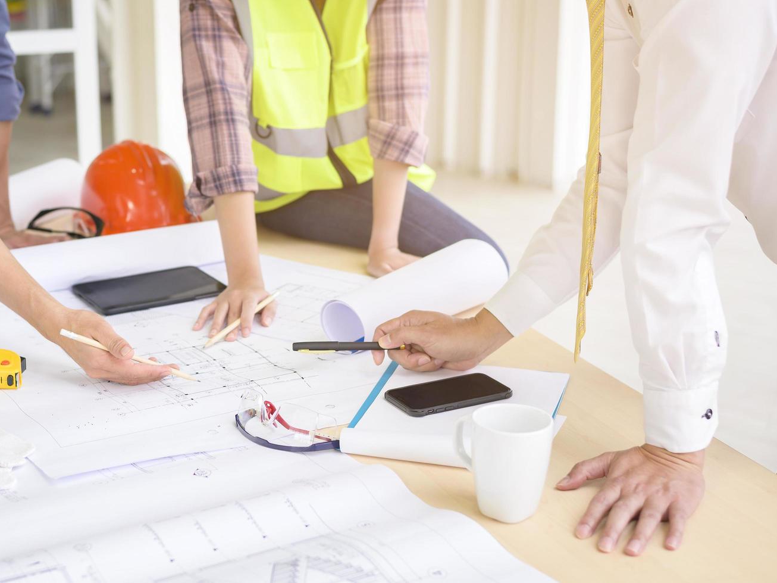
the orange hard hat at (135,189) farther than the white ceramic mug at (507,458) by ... 0.88 m.
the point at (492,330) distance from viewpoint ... 1.56 m.
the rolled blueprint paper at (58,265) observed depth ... 1.92 m.
